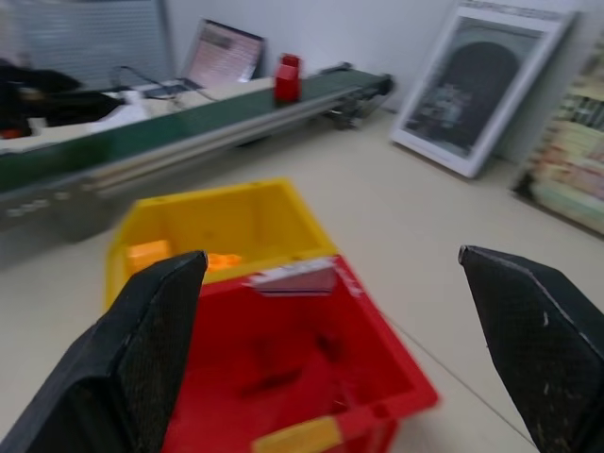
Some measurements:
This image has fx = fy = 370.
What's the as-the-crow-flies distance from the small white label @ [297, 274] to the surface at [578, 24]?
around 57.6 cm
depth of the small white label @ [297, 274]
around 25.6 cm
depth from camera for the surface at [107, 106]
around 42.3 cm
